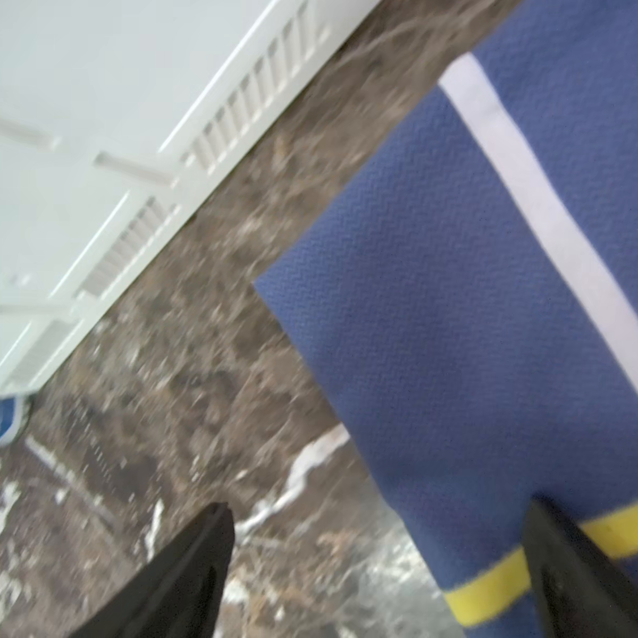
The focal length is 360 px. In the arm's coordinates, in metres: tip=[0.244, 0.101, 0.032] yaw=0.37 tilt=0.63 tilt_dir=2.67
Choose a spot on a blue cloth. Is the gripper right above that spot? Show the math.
Blue cloth: pixel (585, 221)
Where the gripper would land: (401, 492)
Offset right in the image ≈ 0.049 m
Offset up in the image ≈ 0.074 m
Image right, in the arm's axes = (cos(yaw), sin(yaw)) = (cos(0.37), sin(0.37)) = (0.932, 0.362)
Image up, in the arm's axes = (-sin(yaw), cos(yaw)) = (-0.362, 0.932)
Move = offset right × image right + offset up × image up = 0.049 × (0.932, 0.362) + 0.074 × (-0.362, 0.932) = (0.019, 0.087) m
Target = tip + move = (0.244, 0.101) + (0.019, 0.087) = (0.263, 0.188) m
Length of the move = √(0.019² + 0.087²) = 0.089 m
Lined up (within 0.02 m)? 0.089 ≥ 0.02, so no
